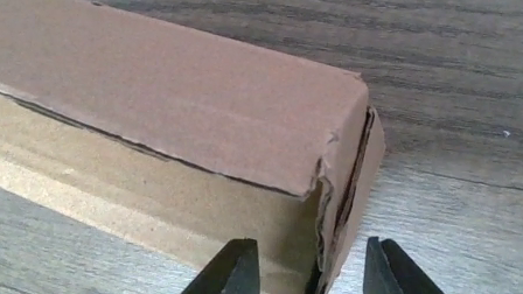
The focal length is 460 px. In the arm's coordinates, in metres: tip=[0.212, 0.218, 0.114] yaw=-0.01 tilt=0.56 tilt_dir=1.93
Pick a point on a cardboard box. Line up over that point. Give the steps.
Cardboard box: at (185, 140)
Going straight down, the gripper lands at: (319, 256)
Error right in the picture ≈ -0.023 m
Error up in the picture ≈ 0.026 m
Picture right, in the arm's axes = (cos(yaw), sin(yaw)) = (cos(-0.01), sin(-0.01)) = (1.000, -0.010)
Picture up, in the arm's axes = (-sin(yaw), cos(yaw)) = (0.010, 1.000)
Move = error right · picture right + error up · picture up = -0.023 · (1.000, -0.010) + 0.026 · (0.010, 1.000) = (-0.023, 0.026) m
Goal = tip + move = (0.212, 0.218) + (-0.023, 0.026) = (0.189, 0.244) m
Distance to move = √((-0.023)² + 0.026²) = 0.035 m
Already lined up (within 0.02 m)? 0.035 ≥ 0.02, so no
